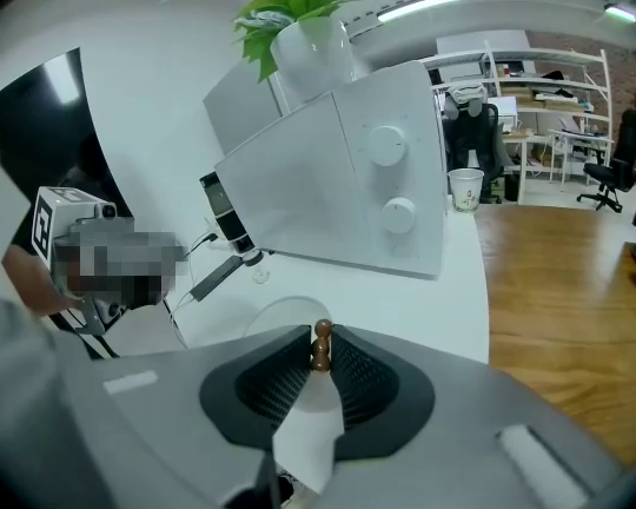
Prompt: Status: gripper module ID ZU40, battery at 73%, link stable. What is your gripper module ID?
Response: ZU40

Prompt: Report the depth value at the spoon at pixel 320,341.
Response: 107 mm

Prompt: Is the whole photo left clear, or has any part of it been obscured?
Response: A patch on the left side has been pixelated, hiding the detail there.

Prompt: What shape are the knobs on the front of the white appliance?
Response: The knobs are round.

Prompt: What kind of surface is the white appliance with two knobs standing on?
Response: A white tabletop

